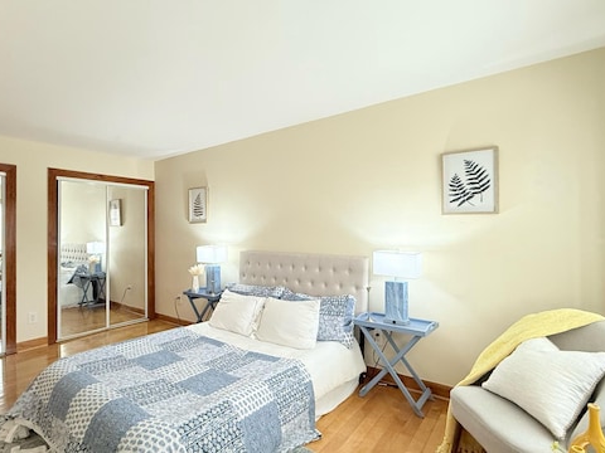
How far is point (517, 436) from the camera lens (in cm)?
155

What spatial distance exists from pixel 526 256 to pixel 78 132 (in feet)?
14.4

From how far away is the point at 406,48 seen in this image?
2170mm

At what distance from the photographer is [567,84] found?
2.36 metres

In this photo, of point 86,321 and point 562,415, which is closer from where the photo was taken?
point 562,415

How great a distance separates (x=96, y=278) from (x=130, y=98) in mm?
2869

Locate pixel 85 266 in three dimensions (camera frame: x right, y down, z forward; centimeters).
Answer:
(-291, 53, 445)

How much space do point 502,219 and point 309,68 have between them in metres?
1.78

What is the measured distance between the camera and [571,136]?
2350mm

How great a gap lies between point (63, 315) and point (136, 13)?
13.3 ft

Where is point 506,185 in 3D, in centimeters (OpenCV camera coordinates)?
(148, -30, 256)

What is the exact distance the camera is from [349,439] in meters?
2.27

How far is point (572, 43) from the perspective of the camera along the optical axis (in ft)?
7.25

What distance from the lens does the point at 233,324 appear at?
10.2 feet

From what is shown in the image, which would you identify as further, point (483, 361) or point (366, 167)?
point (366, 167)

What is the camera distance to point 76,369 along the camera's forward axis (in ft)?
7.09

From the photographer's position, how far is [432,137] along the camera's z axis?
2.84m

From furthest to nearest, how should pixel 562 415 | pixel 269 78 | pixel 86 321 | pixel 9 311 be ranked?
pixel 86 321
pixel 9 311
pixel 269 78
pixel 562 415

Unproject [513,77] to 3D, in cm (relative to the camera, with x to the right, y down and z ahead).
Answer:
(152, -108, 254)

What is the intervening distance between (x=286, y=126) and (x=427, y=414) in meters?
2.95

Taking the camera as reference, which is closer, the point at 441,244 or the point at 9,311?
the point at 441,244

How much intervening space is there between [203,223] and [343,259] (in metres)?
2.23

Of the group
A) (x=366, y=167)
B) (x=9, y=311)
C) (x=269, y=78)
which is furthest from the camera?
(x=9, y=311)
